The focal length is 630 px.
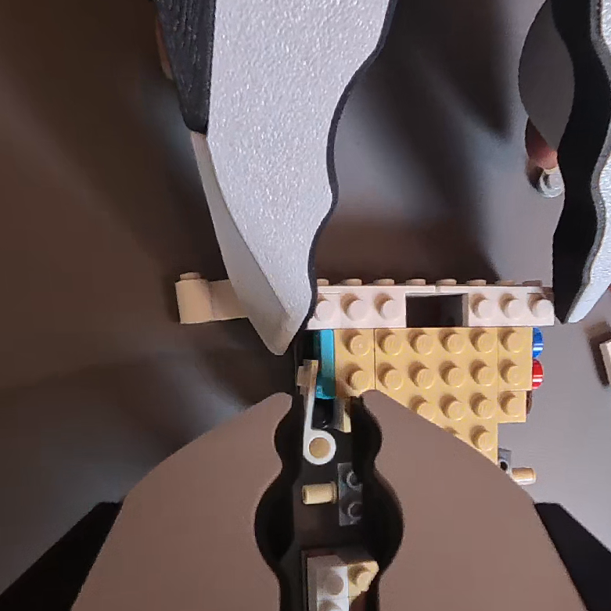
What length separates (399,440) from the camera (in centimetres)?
10.7

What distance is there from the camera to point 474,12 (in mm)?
185

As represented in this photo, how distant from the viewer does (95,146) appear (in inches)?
6.30

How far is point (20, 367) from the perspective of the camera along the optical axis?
150 mm

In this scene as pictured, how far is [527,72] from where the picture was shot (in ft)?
0.556

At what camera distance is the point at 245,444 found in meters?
0.106

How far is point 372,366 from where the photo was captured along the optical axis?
5.83 inches

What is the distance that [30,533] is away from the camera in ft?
0.476

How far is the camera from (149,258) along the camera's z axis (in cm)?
15.9
